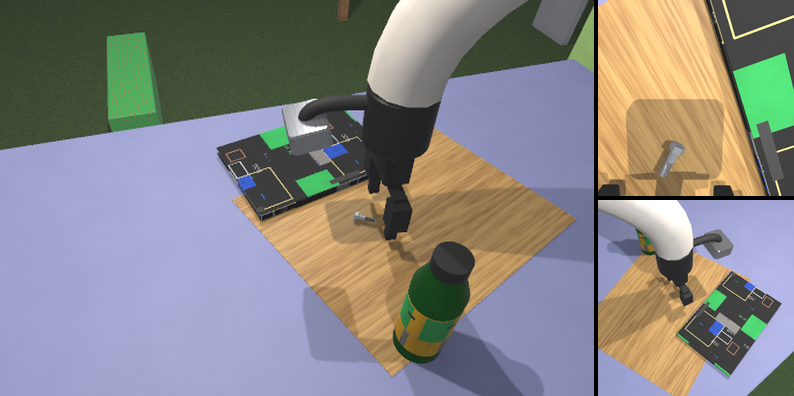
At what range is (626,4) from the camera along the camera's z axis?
11.1cm

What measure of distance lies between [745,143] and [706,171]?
0.03m

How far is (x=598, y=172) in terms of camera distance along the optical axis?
0.432 feet

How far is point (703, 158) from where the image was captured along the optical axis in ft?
0.44

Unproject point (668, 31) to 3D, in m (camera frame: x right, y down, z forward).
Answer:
(-0.017, -0.041, 0.115)

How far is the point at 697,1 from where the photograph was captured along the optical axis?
11.2cm

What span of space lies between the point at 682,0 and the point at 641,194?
0.14 meters

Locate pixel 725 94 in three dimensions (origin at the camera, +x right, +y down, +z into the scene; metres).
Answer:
(0.019, -0.002, 0.125)

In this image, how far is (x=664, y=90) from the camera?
12.2 centimetres

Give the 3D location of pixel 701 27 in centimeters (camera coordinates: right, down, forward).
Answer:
(0.3, -4.3, 11.5)

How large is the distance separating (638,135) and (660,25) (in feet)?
0.24

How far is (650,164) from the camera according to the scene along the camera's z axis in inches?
5.21

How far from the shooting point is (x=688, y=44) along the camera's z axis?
0.384ft

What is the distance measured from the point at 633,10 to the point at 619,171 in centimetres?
10.9

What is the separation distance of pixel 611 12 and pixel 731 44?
2.91 inches

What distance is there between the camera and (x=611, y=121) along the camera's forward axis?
125mm

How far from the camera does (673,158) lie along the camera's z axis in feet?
0.41

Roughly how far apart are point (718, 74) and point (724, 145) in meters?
0.05
